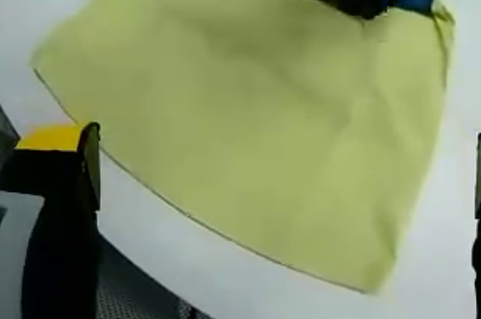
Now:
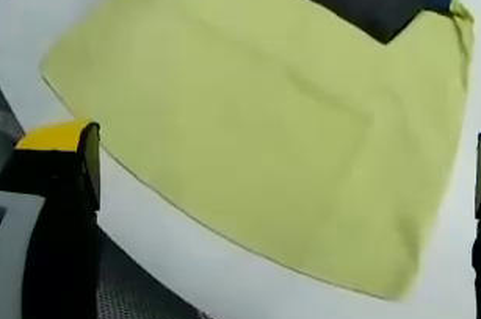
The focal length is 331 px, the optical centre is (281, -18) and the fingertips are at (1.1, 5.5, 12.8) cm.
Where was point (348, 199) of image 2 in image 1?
[329, 195]
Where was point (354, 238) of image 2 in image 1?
[334, 232]
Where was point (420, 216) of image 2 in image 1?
[398, 212]
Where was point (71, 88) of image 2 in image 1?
[63, 83]
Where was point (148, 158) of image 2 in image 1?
[135, 148]
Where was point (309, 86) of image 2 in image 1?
[293, 84]
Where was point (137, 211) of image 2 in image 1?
[124, 203]
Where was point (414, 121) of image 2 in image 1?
[394, 118]
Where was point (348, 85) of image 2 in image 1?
[331, 82]
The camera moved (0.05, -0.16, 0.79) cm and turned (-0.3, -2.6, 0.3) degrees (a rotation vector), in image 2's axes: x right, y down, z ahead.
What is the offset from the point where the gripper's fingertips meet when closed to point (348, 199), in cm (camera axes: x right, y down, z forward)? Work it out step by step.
In image 1: (329, 195)
Lens distortion: too large to triangulate
Depth by eye ≈ 17.8 cm
Right of the camera ≈ 4.4 cm
Down from the camera ≈ 14.1 cm
Offset = (right, down, depth) - fingertips = (4.4, 14.1, 17.8) - (1.1, 5.5, 12.8) = (3.3, 8.6, 5.0) cm
If I closed now, would that point be between the fingertips? no
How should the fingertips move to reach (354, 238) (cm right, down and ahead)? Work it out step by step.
In image 1: (334, 232)
Lens distortion: too large to triangulate
Depth by eye ≈ 15.8 cm
Right of the camera ≈ 4.6 cm
Down from the camera ≈ 16.2 cm
Offset = (right, down, depth) - fingertips = (4.6, 16.2, 15.8) - (1.1, 5.5, 12.8) = (3.5, 10.7, 3.0) cm
If I closed now, would that point be between the fingertips? no
